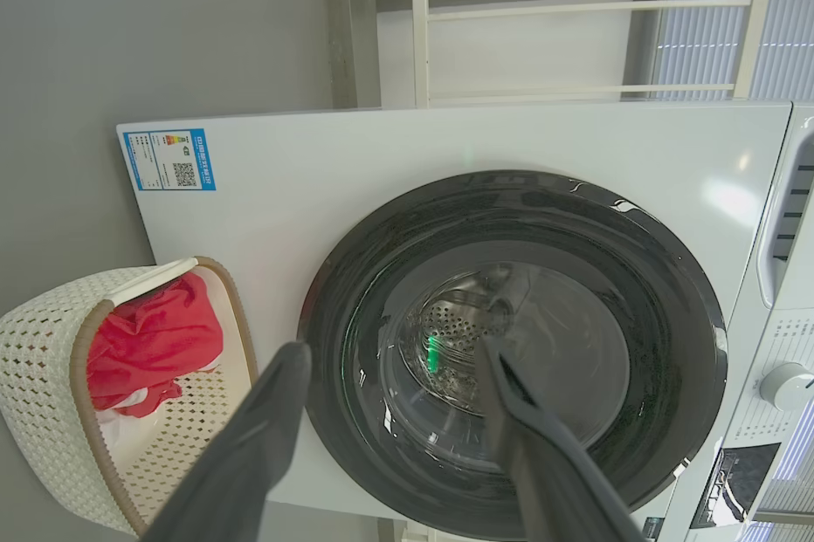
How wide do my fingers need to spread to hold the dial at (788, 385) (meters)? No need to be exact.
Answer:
Maybe 0.05 meters.
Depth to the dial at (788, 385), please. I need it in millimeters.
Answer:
About 431 millimeters from the camera.
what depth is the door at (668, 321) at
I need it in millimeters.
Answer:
Estimated at 407 millimeters.
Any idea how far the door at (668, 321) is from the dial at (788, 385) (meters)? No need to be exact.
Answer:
Around 0.16 meters.
